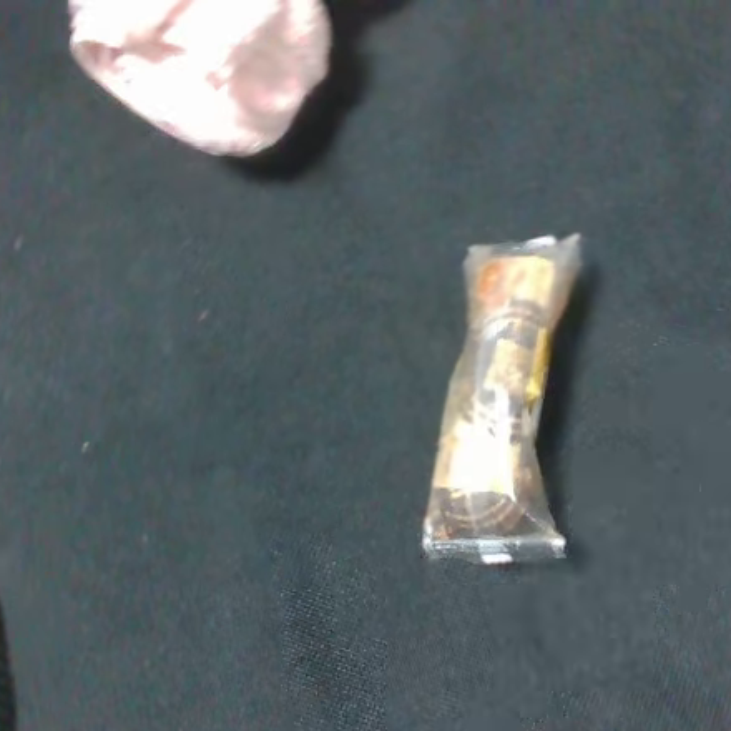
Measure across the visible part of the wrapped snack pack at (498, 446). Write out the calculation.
True span ≈ 12.9 cm
Endpoints: (492, 564), (509, 244)
Span in the image = sqrt((509 - 492)^2 + (564 - 244)^2) = 320 px
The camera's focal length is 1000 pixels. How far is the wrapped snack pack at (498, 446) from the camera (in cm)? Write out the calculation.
Depth = focal length * true span / span in the image = 1000 * 12.9 / 320 = 40.3 cm
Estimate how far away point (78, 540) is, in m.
0.410
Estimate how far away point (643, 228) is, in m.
0.435
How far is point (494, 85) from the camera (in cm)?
45.7
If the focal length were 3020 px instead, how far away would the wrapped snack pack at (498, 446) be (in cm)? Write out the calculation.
Depth = focal length * true span / span in the image = 3020 * 12.9 / 320 = 121.7 cm
